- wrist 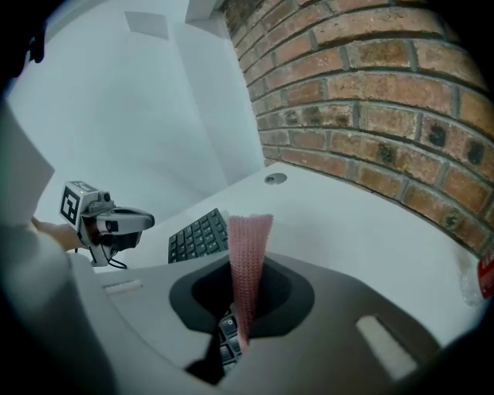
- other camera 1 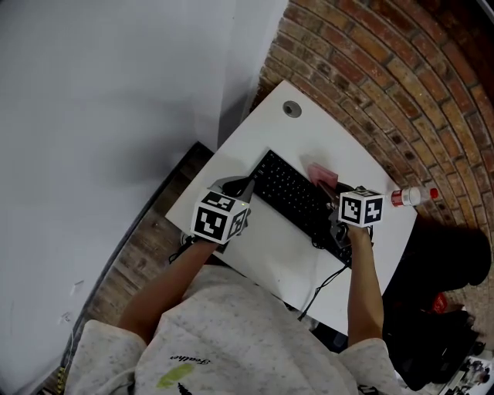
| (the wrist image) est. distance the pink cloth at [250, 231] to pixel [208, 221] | 17.0 centimetres |
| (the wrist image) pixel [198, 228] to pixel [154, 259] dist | 14.5 centimetres |
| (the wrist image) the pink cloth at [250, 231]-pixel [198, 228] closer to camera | the pink cloth at [250, 231] |
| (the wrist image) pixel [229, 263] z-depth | 7.6 centimetres |
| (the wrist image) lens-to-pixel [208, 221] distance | 22.3 centimetres |
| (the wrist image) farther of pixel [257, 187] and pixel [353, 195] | pixel [257, 187] |
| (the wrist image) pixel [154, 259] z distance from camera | 20.2 centimetres |
